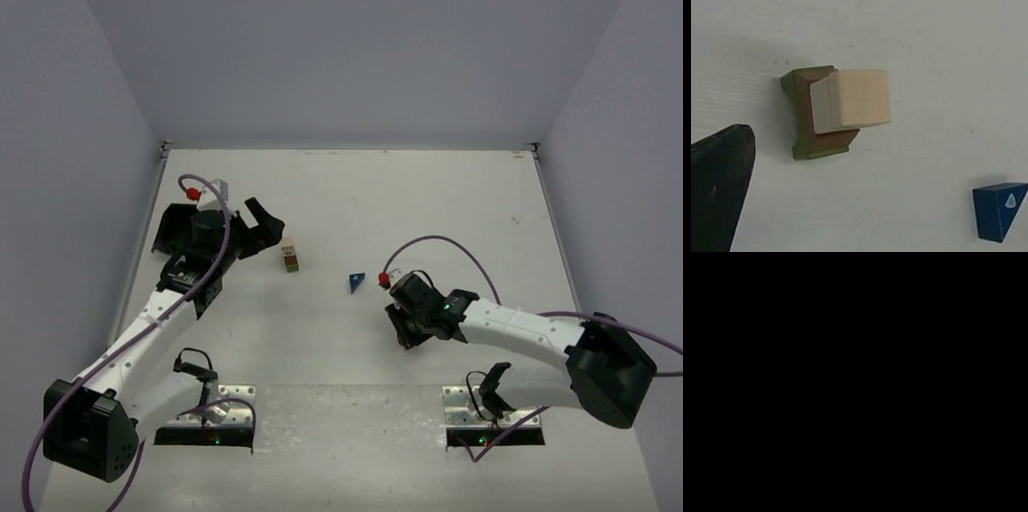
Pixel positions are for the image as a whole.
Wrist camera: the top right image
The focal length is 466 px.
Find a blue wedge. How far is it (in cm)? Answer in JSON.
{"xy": [1001, 210], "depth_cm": 37.1}
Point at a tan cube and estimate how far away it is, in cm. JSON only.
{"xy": [849, 101], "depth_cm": 24.4}
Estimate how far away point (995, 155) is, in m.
0.414
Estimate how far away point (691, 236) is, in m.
0.109
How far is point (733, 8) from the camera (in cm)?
31.7
